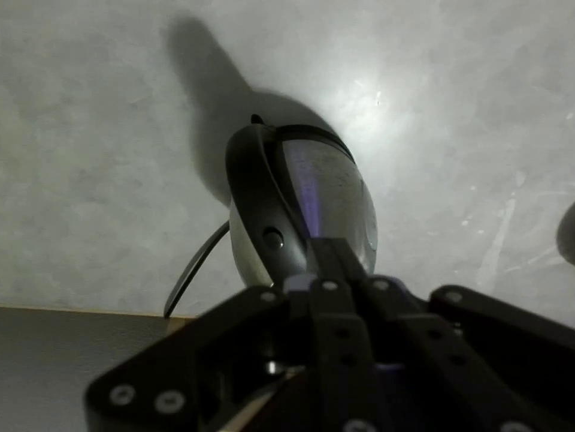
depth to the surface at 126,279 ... 0.63 metres
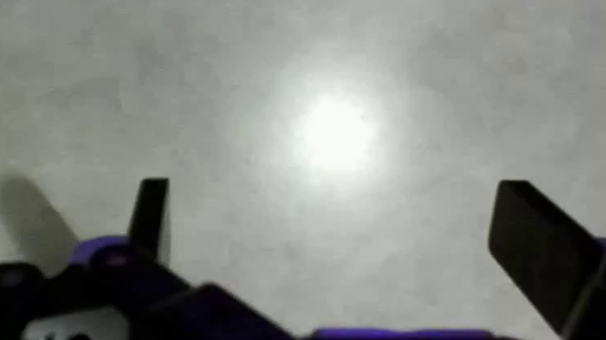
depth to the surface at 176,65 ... 0.48 metres
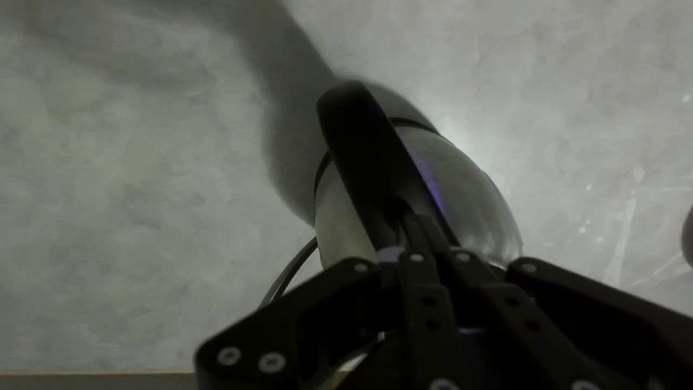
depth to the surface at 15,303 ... 0.44 metres
